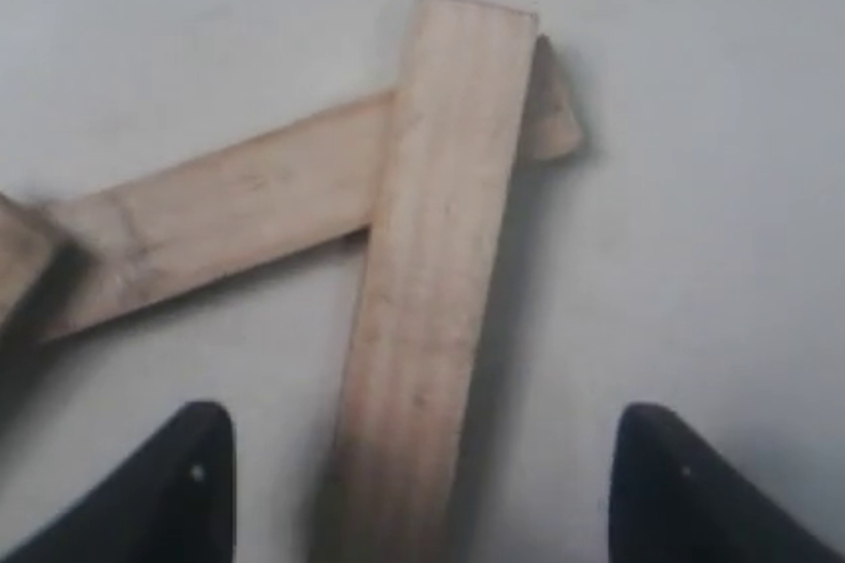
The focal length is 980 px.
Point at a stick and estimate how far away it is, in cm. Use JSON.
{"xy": [462, 94], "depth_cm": 13.6}
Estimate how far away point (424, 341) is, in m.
0.133
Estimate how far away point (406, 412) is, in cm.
13.2
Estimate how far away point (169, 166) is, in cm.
14.9
